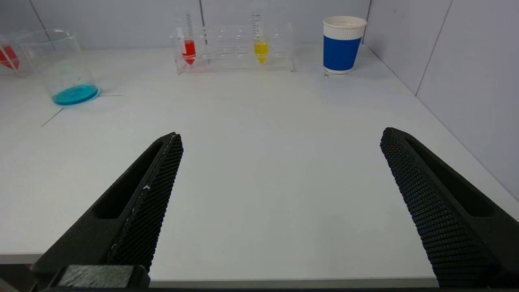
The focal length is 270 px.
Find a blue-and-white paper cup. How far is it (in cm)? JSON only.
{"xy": [345, 27], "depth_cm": 44.4}
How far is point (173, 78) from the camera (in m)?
0.513
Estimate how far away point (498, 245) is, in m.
0.066
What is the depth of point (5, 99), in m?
0.461
